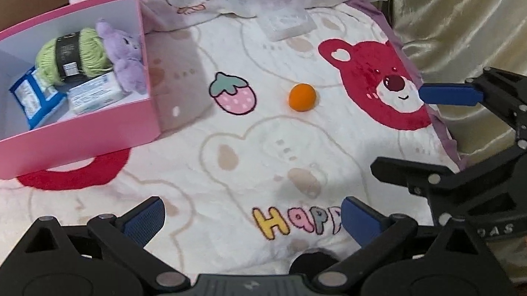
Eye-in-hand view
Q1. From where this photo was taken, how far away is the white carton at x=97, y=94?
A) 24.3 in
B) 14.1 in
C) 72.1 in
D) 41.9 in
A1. B)

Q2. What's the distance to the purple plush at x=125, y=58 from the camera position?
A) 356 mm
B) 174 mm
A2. A)

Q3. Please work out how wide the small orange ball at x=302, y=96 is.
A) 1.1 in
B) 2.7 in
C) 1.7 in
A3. C)

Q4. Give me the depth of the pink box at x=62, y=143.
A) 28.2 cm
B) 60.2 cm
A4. A)

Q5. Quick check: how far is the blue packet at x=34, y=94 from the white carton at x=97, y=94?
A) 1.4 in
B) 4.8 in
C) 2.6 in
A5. B)

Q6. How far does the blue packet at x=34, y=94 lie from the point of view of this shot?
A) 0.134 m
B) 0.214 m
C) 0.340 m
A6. C)

